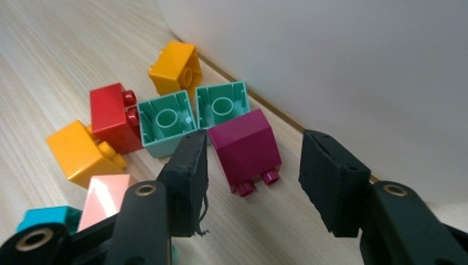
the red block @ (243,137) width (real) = 0.030 metres
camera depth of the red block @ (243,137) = 0.122 metres
